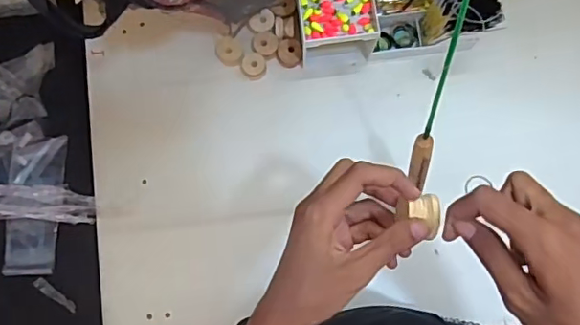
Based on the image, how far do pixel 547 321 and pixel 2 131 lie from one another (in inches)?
24.68

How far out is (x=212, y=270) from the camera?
691 millimetres

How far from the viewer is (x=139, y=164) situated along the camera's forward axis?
0.701m

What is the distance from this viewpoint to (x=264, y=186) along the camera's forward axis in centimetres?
70.6

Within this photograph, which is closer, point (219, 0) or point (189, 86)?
point (219, 0)

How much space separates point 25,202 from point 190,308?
9.63 inches

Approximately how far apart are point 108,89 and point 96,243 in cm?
20.2

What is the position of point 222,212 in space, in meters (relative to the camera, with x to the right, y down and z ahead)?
(-0.088, 0.065, 0.701)

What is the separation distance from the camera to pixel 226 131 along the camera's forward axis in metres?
0.703

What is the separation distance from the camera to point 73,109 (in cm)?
70.8

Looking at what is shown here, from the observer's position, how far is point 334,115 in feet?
2.329

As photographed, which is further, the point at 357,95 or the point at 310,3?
the point at 357,95

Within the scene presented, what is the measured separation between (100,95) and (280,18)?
260 mm

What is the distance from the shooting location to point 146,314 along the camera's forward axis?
669 mm

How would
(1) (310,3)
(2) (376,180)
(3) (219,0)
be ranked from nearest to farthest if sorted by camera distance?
(2) (376,180)
(3) (219,0)
(1) (310,3)

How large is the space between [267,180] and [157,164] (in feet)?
0.473

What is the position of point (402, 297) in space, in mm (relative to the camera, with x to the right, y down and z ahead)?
(135, 162, 647)

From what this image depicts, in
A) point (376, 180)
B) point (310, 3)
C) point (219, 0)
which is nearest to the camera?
point (376, 180)

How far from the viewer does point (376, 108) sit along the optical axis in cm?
70.9

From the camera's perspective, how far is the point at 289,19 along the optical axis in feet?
2.299

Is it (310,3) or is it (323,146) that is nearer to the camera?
(310,3)

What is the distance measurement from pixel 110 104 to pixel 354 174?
1.487ft

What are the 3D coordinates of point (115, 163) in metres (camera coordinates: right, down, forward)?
(-0.228, 0.002, 0.703)
